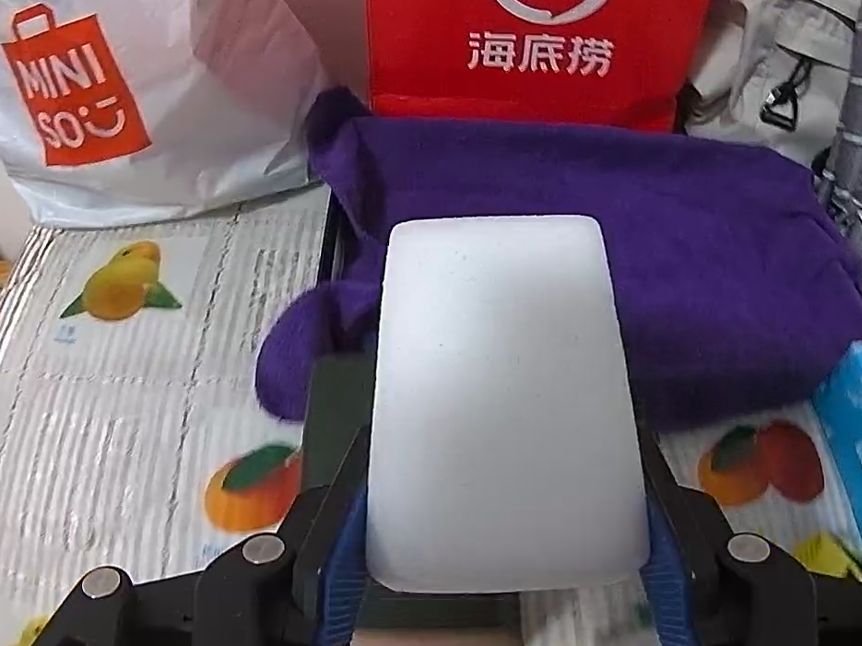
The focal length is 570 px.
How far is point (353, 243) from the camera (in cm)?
31.5
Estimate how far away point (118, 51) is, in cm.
21.3
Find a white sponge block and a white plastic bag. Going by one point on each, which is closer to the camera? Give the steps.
White sponge block: pixel (504, 456), depth: about 9.7 cm
White plastic bag: pixel (141, 74), depth: about 22.9 cm
Depths: 9.7 < 22.9
Closer to the camera: white sponge block
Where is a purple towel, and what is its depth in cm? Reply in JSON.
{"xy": [740, 302], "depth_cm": 34.3}
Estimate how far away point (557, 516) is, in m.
0.09
